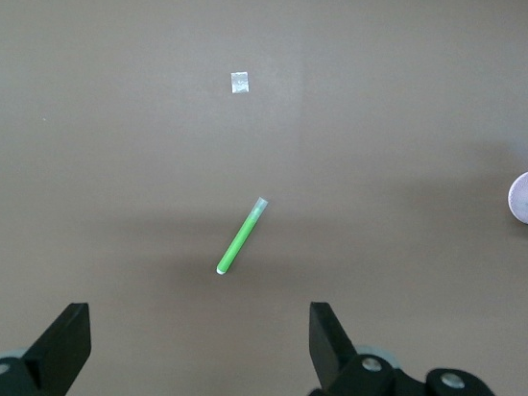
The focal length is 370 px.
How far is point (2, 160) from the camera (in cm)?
57.2
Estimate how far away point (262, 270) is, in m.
0.570
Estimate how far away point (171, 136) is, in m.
0.558
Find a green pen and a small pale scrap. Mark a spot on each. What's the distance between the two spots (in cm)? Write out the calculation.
Green pen: at (250, 223), depth ~ 55.7 cm
Small pale scrap: at (238, 78), depth ~ 54.6 cm
Gap across the image ~ 21.5 cm
Depth gap = 55.7 - 54.6 = 1.1 cm
Straight-line distance = sqrt(gap across the image**2 + depth gap**2) = sqrt(21.5**2 + 1.1**2) = 21.5 cm
